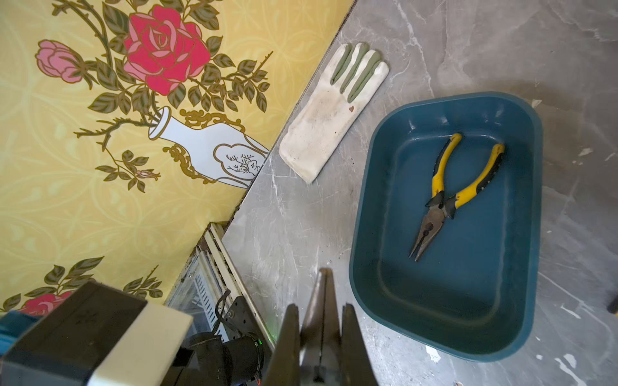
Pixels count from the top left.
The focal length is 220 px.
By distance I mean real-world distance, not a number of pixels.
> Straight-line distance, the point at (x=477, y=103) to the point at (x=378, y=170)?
around 12.4 centimetres
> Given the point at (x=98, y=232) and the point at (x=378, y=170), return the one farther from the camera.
the point at (x=98, y=232)
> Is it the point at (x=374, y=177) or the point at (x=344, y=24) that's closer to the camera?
the point at (x=374, y=177)
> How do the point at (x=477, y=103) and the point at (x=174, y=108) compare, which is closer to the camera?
the point at (x=477, y=103)
